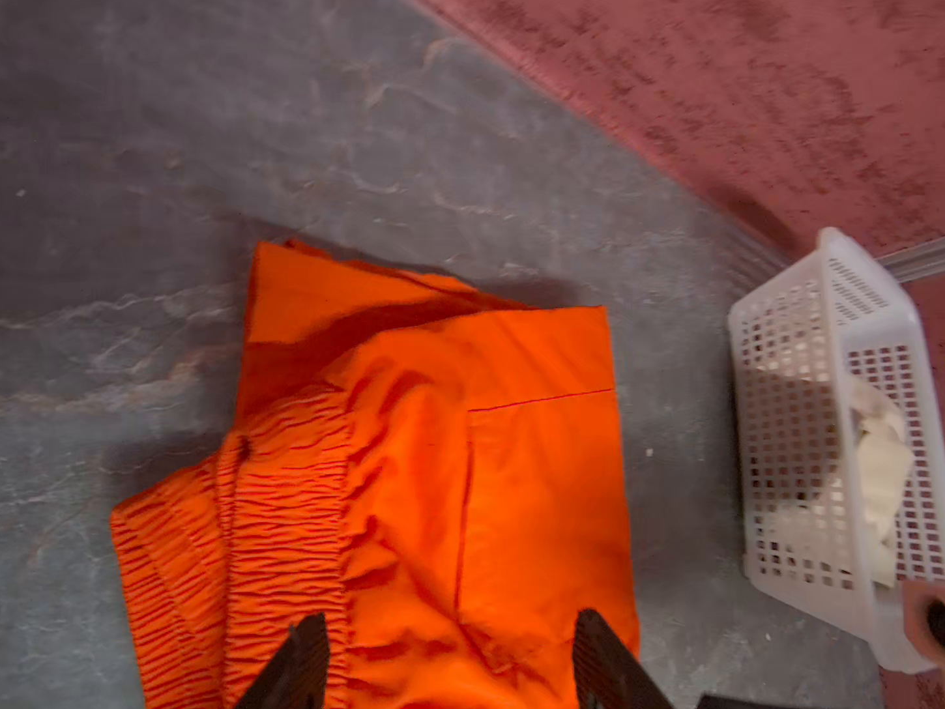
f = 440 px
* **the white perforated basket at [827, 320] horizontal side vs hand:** right
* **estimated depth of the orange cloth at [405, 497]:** 239 millimetres
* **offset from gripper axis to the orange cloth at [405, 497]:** left: 22 millimetres and down: 70 millimetres
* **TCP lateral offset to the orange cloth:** left: 22 millimetres
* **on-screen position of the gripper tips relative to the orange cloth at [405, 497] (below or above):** below
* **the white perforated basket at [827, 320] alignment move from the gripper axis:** right: 325 millimetres and down: 35 millimetres
